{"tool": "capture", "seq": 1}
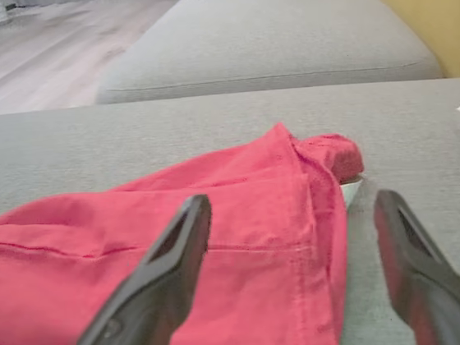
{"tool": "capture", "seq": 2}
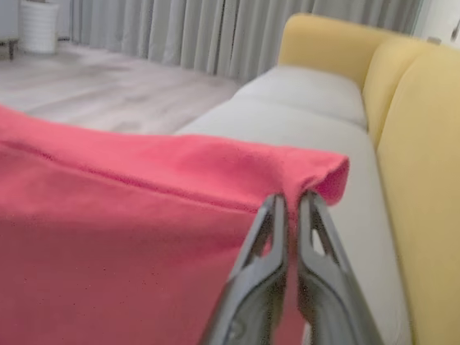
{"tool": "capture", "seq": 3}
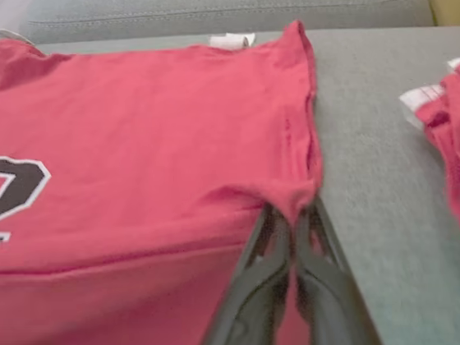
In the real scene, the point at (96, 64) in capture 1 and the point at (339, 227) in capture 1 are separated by 192.6 cm, point to point.
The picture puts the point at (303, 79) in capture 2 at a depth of 200.1 cm.
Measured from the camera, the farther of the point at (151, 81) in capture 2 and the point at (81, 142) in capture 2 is the point at (151, 81) in capture 2.
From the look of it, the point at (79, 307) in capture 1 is 18.1 cm from the camera.
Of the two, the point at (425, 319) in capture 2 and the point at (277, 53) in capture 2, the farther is the point at (277, 53) in capture 2.
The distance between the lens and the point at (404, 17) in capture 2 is 306.0 cm.
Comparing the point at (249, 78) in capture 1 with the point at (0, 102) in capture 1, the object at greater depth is the point at (0, 102) in capture 1.
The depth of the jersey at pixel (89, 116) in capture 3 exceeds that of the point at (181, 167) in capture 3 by 4.9 cm.
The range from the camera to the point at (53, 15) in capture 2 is 312.3 cm.
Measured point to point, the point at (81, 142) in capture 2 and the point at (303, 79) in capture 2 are 193.5 cm apart.
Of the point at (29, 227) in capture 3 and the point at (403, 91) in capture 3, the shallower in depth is the point at (29, 227) in capture 3.
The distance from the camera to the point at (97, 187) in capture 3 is 21.2 cm.
